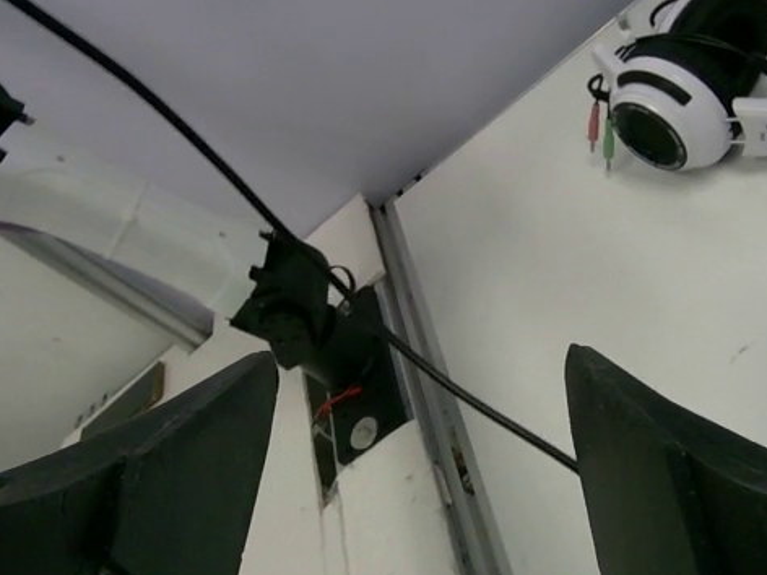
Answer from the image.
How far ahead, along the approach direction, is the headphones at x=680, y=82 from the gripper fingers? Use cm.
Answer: 29.1 centimeters.
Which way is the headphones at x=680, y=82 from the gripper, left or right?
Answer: Right.
